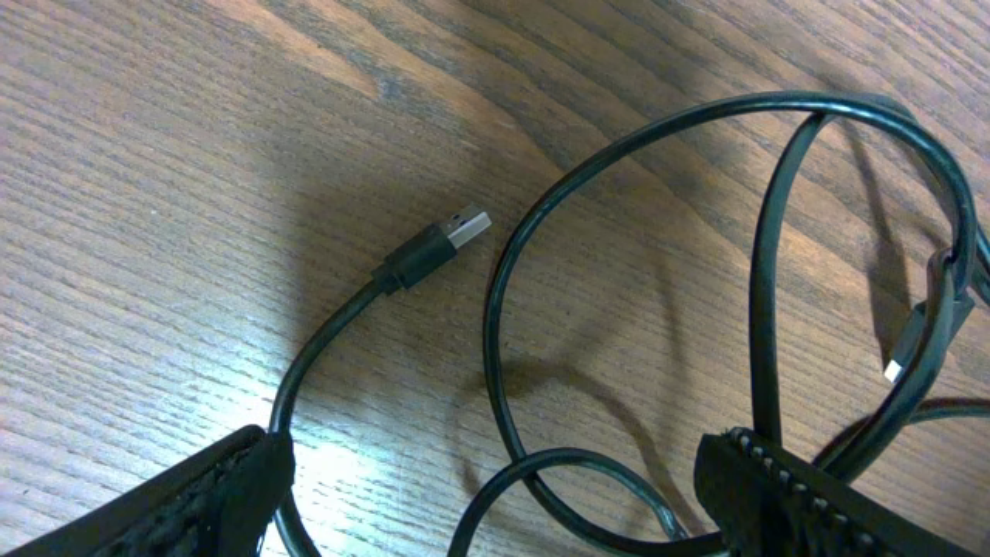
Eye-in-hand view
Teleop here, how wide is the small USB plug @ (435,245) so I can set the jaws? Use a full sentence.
In reality, the small USB plug @ (435,245) is 0.011 meters wide.
